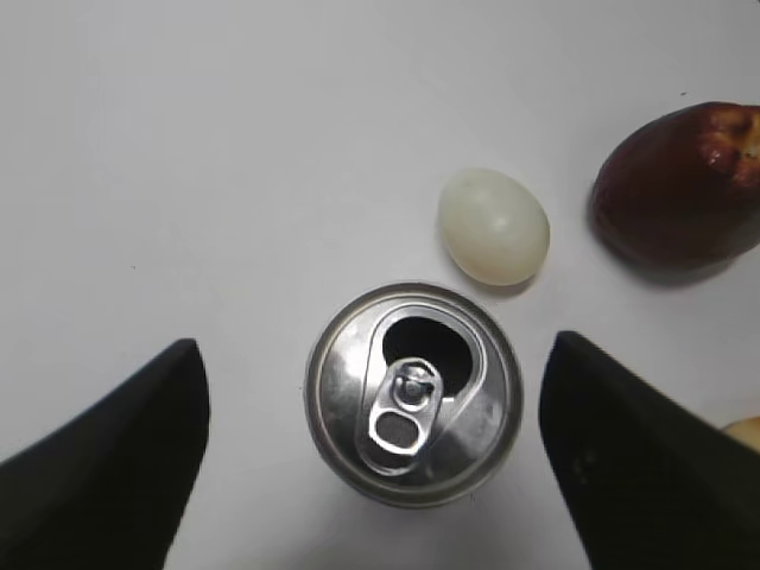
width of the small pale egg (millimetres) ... 52
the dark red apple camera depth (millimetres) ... 211
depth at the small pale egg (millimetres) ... 228
